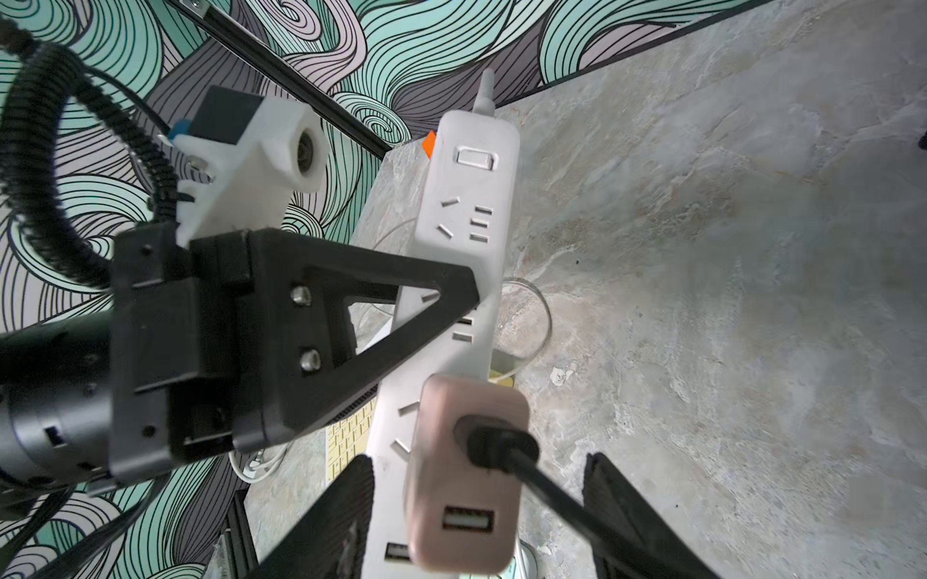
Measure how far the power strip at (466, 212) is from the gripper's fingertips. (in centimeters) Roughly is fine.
Something like 10 centimeters.
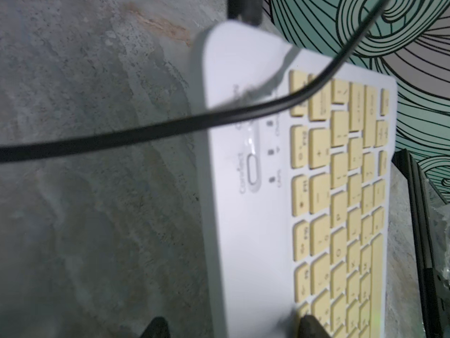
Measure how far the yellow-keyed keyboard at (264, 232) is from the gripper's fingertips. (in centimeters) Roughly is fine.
Something like 5 centimeters.
